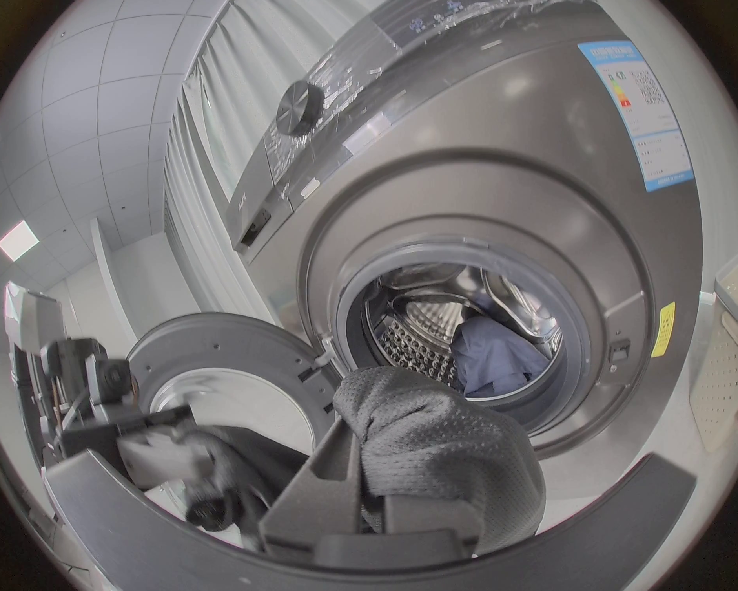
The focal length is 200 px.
**Estimate the distance between the camera and the spot at (500, 374). Give it in cm. Round it.**
Around 32 cm.

**Which is the closer of the two, the spot at (436, 175) or the spot at (528, 311)?**
The spot at (436, 175).

**how far away is the spot at (405, 276) from the camera in this shot
Give it in cm. Round it.**
Around 54 cm.

**What's the z-distance of the spot at (287, 374) from the camera (cm)? Round it.**
Around 30 cm.

**Which sits in front relative to the camera, the spot at (274, 273) or the spot at (434, 134)?**
The spot at (434, 134).

**Please compute the straight-line distance between the spot at (405, 276) and the spot at (287, 374). Give it in cm. Round it.**
Around 37 cm.

